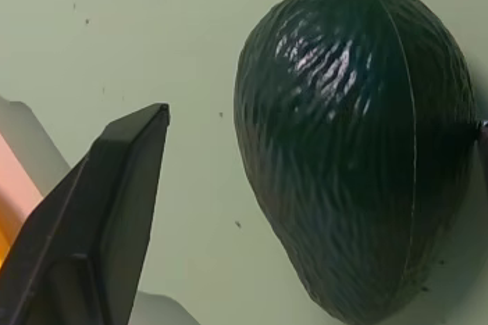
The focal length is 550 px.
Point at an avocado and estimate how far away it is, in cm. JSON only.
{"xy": [358, 150], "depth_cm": 11.6}
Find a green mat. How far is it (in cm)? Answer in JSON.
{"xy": [166, 46], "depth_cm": 21.8}
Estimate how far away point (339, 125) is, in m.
0.115
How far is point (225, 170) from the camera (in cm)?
20.7
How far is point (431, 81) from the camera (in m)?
0.119
